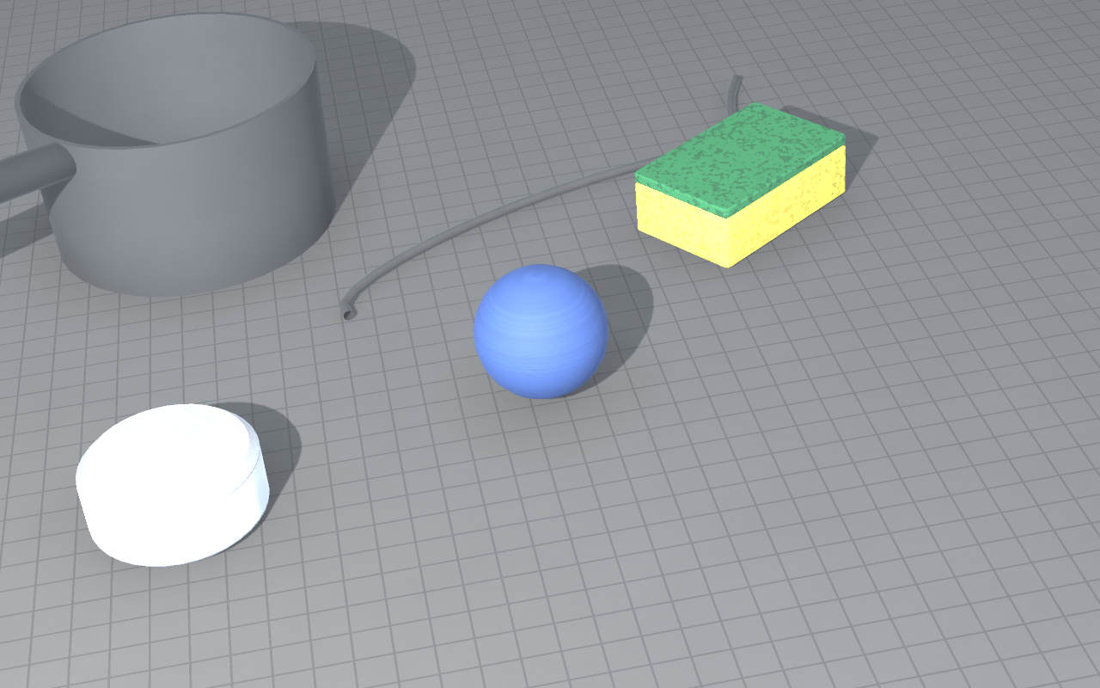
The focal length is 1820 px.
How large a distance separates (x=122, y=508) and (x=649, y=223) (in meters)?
0.353

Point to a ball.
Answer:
[540,331]

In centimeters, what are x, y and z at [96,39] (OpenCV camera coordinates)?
(-27.0, -18.1, 108.6)

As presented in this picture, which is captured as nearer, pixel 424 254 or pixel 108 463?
pixel 108 463

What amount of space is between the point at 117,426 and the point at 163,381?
91mm

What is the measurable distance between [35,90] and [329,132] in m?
0.193

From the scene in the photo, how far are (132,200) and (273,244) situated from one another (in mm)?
84

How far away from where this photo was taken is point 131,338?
3.237ft

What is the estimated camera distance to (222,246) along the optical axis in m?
1.006

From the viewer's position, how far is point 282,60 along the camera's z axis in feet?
3.581

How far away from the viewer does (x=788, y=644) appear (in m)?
0.757

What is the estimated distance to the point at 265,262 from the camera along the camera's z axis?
102.5 cm

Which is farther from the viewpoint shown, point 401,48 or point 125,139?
point 401,48

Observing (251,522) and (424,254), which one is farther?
(424,254)

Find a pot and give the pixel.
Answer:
(186,187)

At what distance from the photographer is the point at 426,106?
1183 mm

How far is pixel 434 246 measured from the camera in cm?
103.7

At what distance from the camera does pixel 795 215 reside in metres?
1.020

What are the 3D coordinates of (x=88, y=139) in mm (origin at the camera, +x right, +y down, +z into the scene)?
(-280, -124, 1104)
